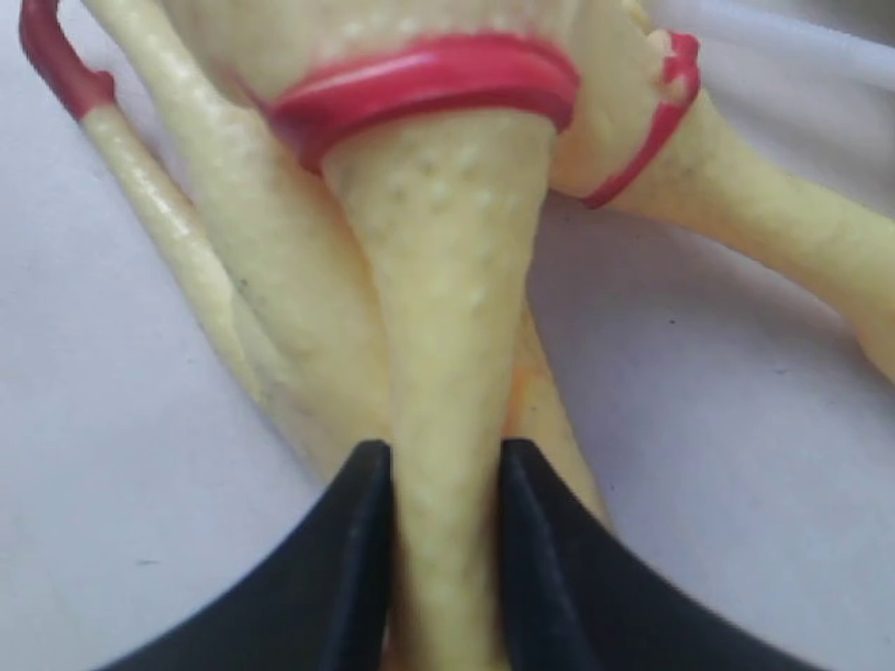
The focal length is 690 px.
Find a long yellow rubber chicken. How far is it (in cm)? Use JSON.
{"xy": [374, 147], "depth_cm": 9.5}
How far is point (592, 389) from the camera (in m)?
0.219
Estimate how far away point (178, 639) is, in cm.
6.4
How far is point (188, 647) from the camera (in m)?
0.062
